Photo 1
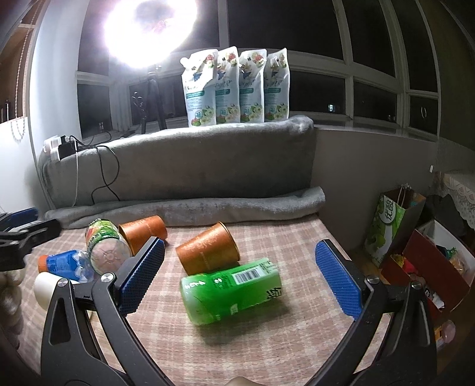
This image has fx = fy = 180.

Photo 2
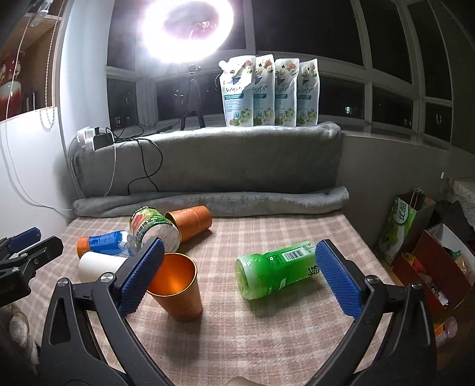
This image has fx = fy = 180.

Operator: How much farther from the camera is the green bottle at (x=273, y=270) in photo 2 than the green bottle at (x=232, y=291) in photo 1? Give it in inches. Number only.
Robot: 1.5
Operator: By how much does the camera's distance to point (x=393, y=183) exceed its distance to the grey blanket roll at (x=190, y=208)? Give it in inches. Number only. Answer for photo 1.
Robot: 3.1
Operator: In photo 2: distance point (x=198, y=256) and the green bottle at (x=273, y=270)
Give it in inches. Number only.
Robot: 6.2
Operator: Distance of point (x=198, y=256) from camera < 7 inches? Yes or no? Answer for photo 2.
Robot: No
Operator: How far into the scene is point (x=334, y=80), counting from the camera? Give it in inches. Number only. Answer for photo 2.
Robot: 37.9
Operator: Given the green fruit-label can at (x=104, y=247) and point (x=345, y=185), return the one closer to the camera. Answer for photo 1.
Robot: green fruit-label can at (x=104, y=247)
